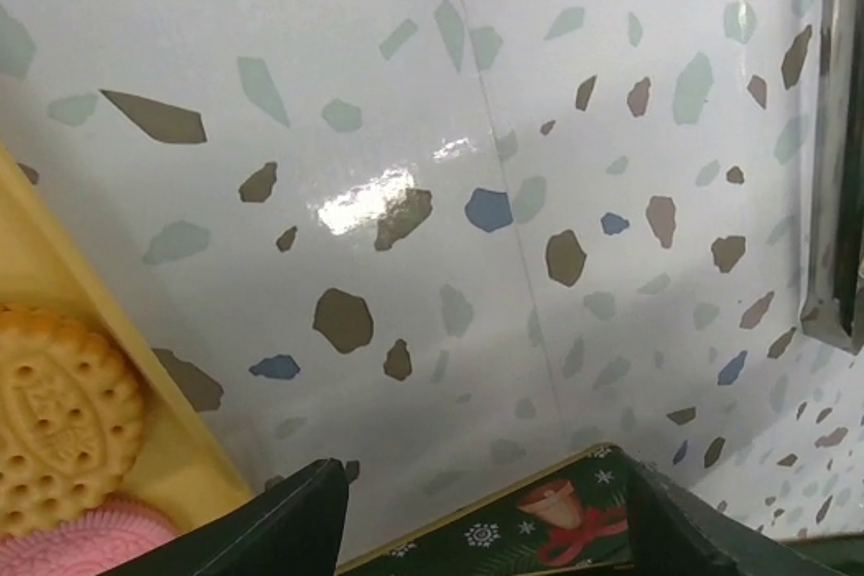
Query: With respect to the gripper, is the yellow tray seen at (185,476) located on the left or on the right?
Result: Left!
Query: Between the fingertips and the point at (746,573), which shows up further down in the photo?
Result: In the photo, the point at (746,573) appears further down.
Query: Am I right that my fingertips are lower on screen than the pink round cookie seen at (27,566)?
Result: No.
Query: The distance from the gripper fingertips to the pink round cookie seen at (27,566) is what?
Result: 10.1 centimetres from the fingertips.
